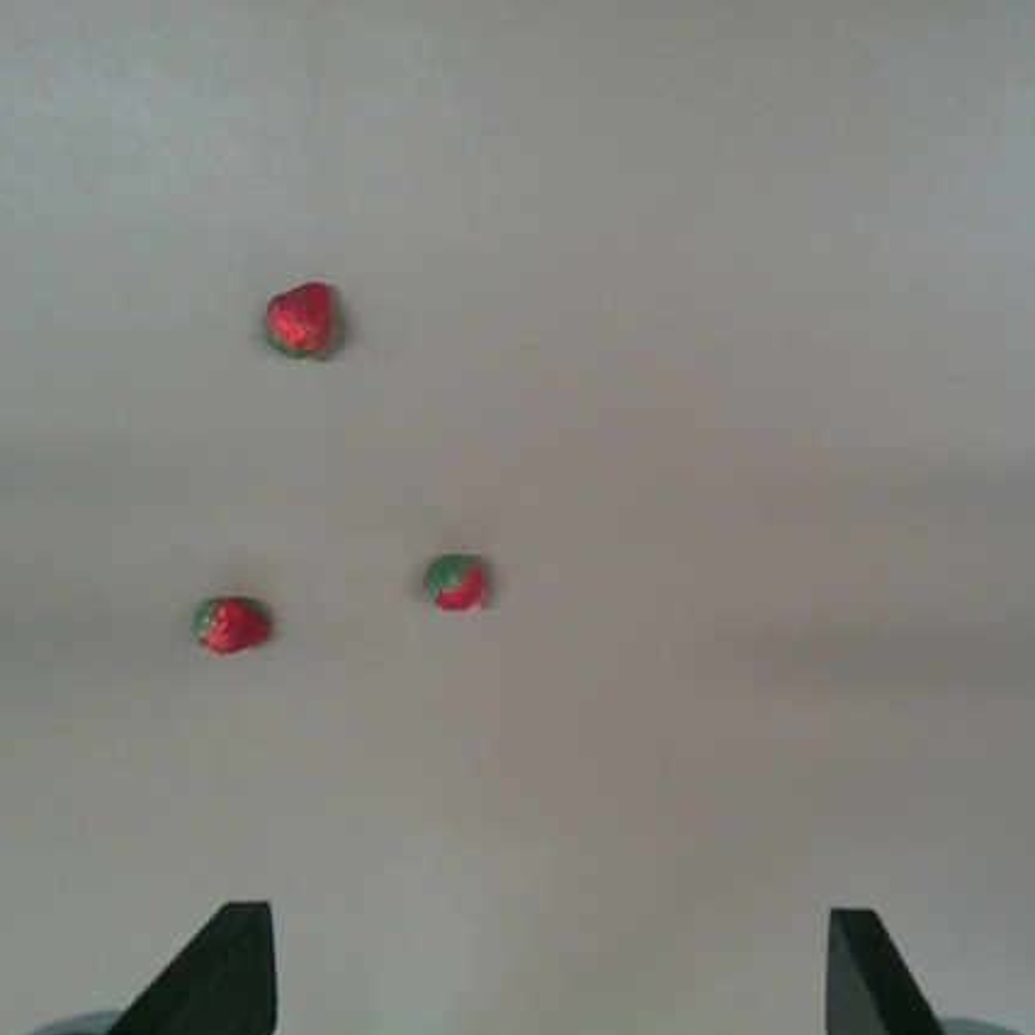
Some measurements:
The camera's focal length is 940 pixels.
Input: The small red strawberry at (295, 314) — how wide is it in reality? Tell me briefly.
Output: It measures about 31 mm.
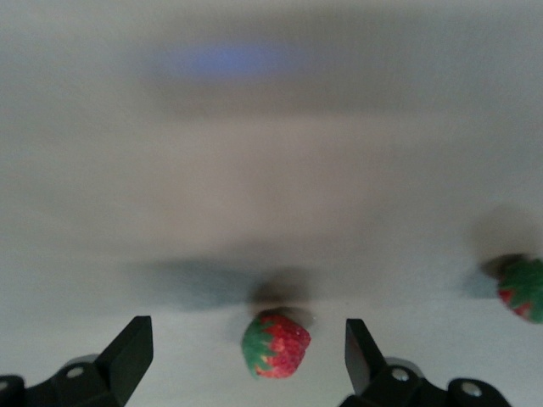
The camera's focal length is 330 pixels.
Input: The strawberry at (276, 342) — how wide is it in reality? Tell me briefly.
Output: It measures about 31 mm.
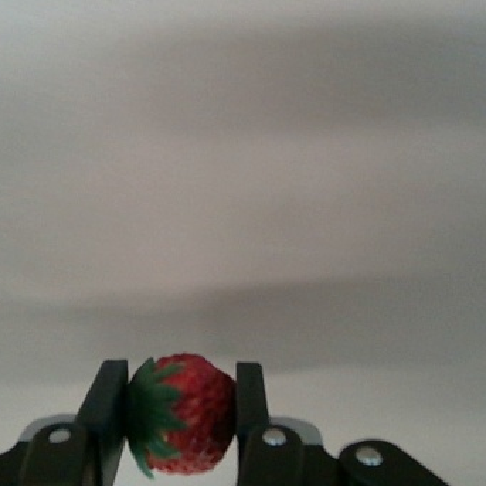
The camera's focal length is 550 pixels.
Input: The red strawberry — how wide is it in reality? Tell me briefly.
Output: It measures about 26 mm.
